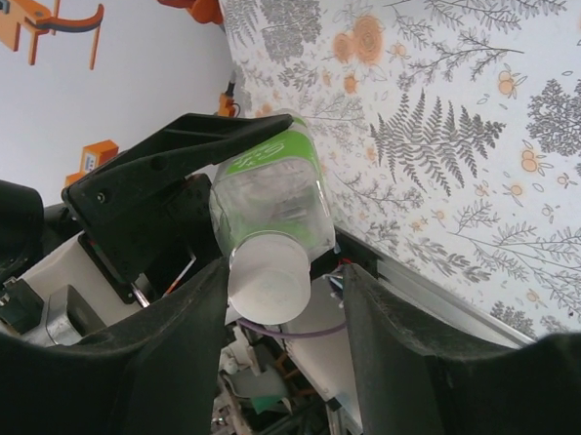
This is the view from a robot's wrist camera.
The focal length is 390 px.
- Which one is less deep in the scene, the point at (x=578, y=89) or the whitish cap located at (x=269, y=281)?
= whitish cap located at (x=269, y=281)
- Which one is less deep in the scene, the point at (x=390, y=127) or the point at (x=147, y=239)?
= point at (x=147, y=239)
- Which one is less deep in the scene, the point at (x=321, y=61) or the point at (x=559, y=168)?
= point at (x=559, y=168)
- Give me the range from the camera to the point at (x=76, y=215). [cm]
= 18.9
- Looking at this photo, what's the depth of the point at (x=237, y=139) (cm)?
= 21.4
